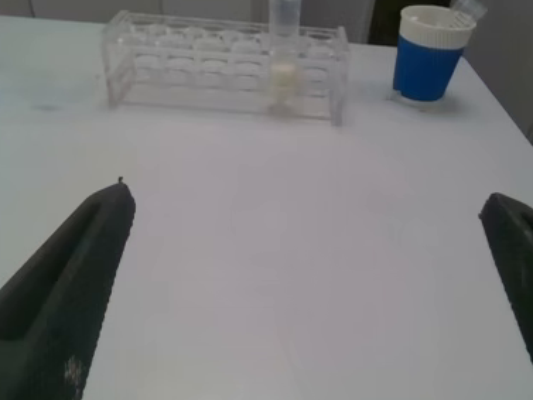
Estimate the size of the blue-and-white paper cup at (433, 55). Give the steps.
Actual size: about 10.1 cm
Edge pixels: (429, 101), (439, 7)
Size in the image = sqrt((439 - 429)^2 + (101 - 7)^2) = 95 px
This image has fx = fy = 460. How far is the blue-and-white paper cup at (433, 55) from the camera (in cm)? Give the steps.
Depth = focal length * actual size / size in the image = 460 * 10.1 / 95 = 48.9 cm
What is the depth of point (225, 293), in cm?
29.6
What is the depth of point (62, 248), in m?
0.092
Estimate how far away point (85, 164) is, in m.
0.392
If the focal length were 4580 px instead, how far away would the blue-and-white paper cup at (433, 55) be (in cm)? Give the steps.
Depth = focal length * actual size / size in the image = 4580 * 10.1 / 95 = 486.9 cm
